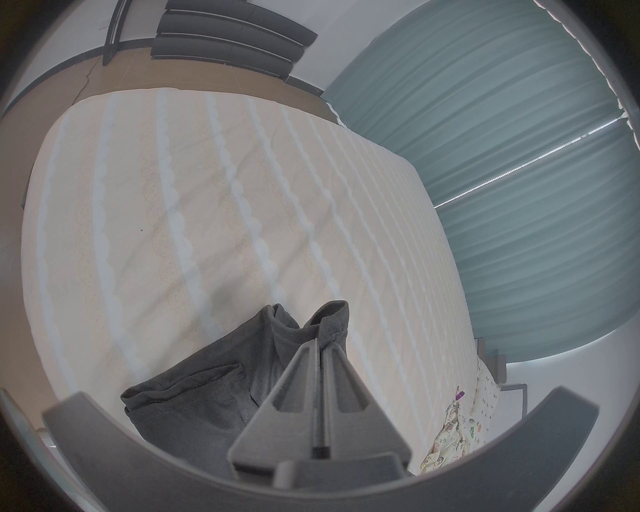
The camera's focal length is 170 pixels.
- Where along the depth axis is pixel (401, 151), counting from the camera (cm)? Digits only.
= 131.3
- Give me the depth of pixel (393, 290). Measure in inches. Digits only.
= 13.2
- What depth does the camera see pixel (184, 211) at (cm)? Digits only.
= 14.5
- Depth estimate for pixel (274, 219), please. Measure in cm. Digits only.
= 21.3
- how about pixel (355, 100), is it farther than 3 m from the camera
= No.
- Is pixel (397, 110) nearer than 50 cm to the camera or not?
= No.
